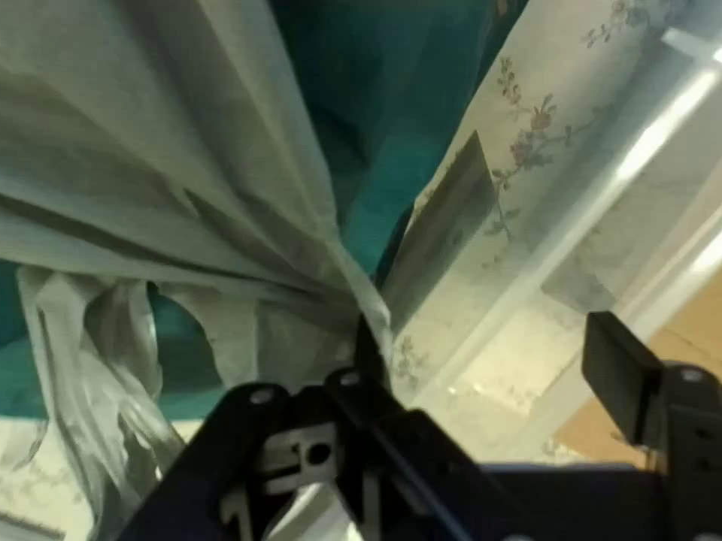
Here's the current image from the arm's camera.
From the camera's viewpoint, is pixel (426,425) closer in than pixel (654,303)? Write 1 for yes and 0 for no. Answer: 1
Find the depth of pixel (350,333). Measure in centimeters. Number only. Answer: 16.9
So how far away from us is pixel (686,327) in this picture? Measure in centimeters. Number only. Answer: 31.2
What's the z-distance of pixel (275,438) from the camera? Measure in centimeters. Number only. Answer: 10.8
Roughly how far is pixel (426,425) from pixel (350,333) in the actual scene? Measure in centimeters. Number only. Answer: 7.3
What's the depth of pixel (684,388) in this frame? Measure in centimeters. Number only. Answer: 11.5
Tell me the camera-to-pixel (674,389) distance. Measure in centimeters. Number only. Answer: 11.5
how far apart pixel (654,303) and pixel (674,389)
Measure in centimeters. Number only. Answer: 9.4
